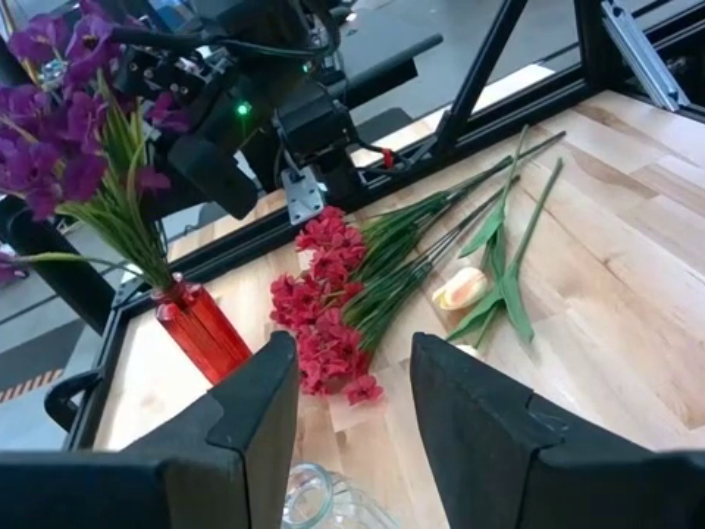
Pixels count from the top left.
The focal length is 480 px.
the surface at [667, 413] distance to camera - 31 centimetres.
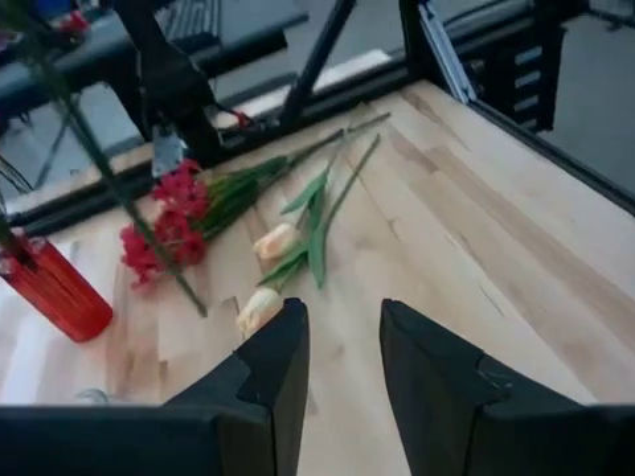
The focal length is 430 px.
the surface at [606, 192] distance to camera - 41 centimetres.
